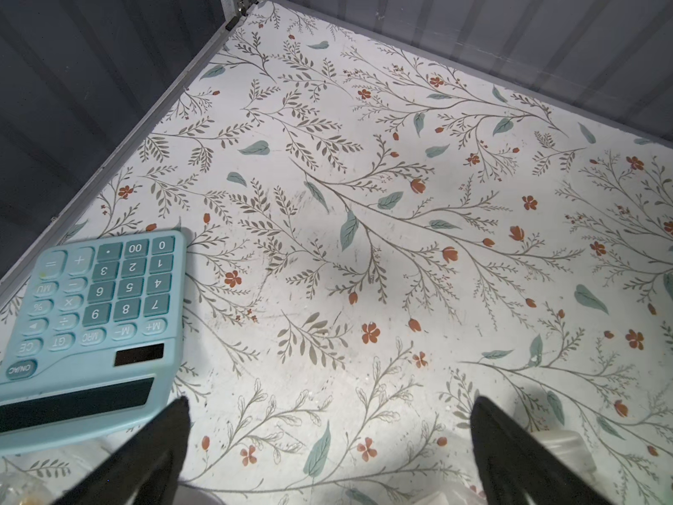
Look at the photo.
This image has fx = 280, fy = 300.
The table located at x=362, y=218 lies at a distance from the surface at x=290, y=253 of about 7.8 cm.
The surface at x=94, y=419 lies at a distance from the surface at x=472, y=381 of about 26.8 cm.
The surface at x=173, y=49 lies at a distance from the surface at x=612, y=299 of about 56.0 cm.
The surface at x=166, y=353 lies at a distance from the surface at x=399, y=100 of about 33.4 cm.
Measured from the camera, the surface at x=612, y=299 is 27.0 cm away.
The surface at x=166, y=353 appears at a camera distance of 19.9 cm.
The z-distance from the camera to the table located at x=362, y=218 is 27.9 cm.
